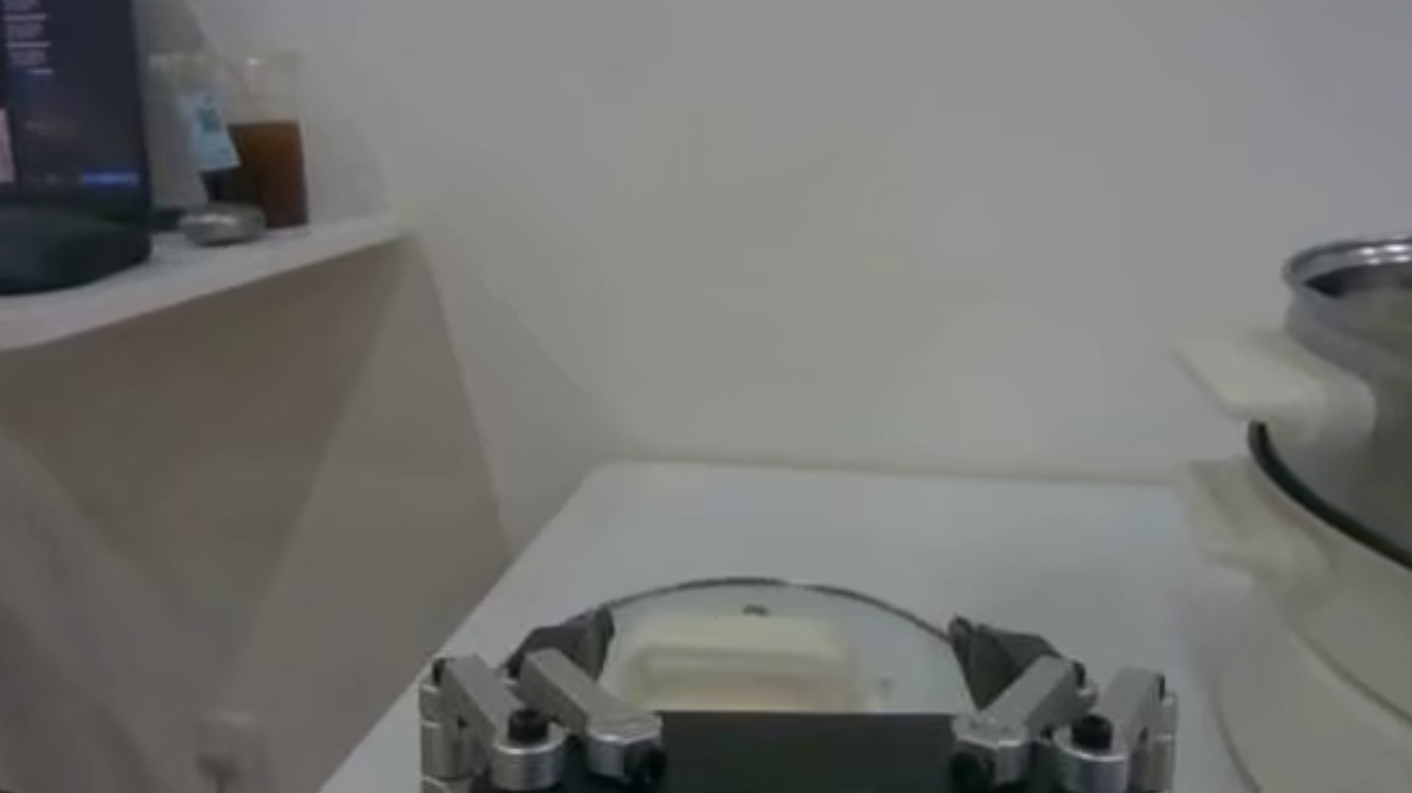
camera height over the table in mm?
318
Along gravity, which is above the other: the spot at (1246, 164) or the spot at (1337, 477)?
spot at (1246, 164)
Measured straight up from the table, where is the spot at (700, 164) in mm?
241
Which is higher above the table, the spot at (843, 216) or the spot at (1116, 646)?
spot at (843, 216)
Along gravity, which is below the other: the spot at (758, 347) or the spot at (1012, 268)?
spot at (758, 347)
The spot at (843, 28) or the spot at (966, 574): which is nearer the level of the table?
spot at (966, 574)
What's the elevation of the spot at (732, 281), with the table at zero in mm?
151
